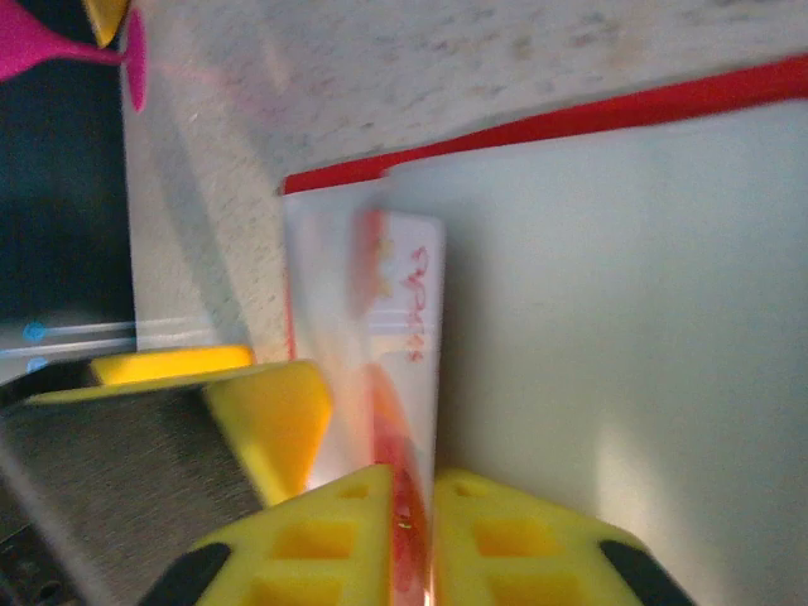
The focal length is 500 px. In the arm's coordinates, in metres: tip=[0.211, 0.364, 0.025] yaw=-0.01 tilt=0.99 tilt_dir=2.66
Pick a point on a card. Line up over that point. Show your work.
Card: at (410, 328)
Going straight down, the gripper lands at: (470, 472)
Gap right in the picture ≈ -0.014 m
Gap up in the picture ≈ 0.029 m
Picture right, in the arm's axes = (cos(yaw), sin(yaw)) = (cos(-0.01), sin(-0.01)) = (1.000, -0.010)
Picture up, in the arm's axes = (-sin(yaw), cos(yaw)) = (0.010, 1.000)
Move = gap right × picture right + gap up × picture up = -0.014 × (1.000, -0.010) + 0.029 × (0.010, 1.000) = (-0.014, 0.029) m
New position = tip + move = (0.211, 0.364) + (-0.014, 0.029) = (0.197, 0.393) m
Distance to move = √((-0.014)² + 0.029²) = 0.032 m
Lined up before the move (within 0.02 m)? 0.032 ≥ 0.02, so no
